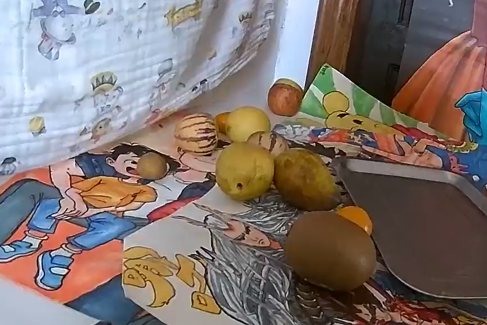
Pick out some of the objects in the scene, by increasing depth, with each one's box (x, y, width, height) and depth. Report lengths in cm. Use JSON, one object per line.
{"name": "small brown round fruit", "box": [284, 211, 93, 81], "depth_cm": 26.9}
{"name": "small orange fruit", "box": [335, 205, 38, 30], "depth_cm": 33.9}
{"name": "small brown round fruit", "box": [136, 152, 33, 28], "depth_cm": 39.8}
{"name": "small brown round fruit", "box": [247, 131, 41, 27], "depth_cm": 45.1}
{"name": "striped round fruit", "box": [174, 113, 44, 41], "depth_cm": 46.4}
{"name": "small brown round fruit", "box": [267, 79, 37, 38], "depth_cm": 72.9}
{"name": "colorful illustrated poster", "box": [294, 65, 153, 74], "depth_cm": 79.5}

